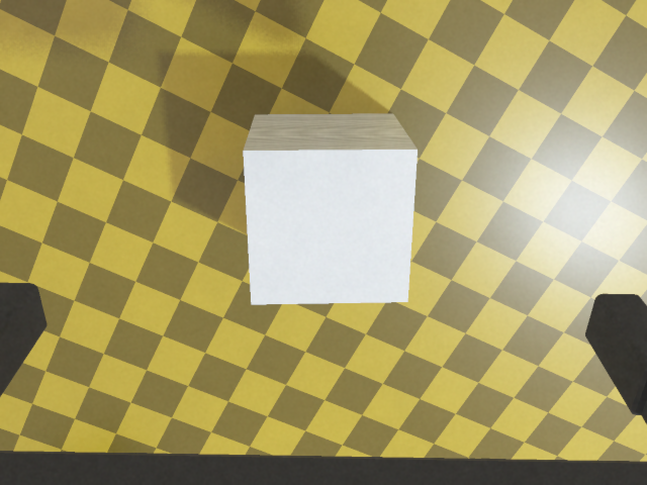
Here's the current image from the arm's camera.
What's the distance from my viewpoint to the cube near (x=329, y=208)? I need it in cm. 16.8 centimetres
Find the distance between point (x=541, y=114) and the camera. I need it in cm. 20.7 centimetres
Depth to point (x=303, y=337), please. I need it in cm. 23.9 centimetres
